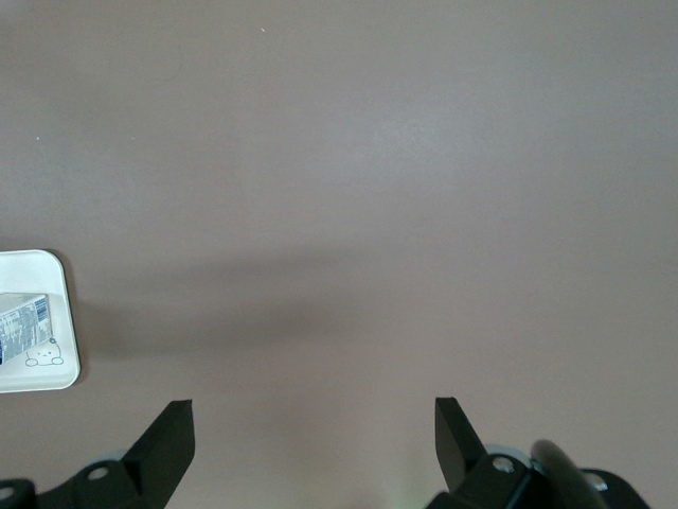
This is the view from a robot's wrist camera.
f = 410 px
1. Measured from the camera, is point (248, 485) farther than point (623, 488)? Reply YES or NO.
YES
2. what is distance of point (408, 375) to the camera
roughly 63.0 cm
3. 200 cm — is point (58, 318) closer than that to the camera? Reply YES or NO.
YES
4. Is the camera more than 100 cm away from point (295, 319)? Reply YES or NO.
NO
5. Quick one: depth of point (120, 25)?
roughly 55.8 cm
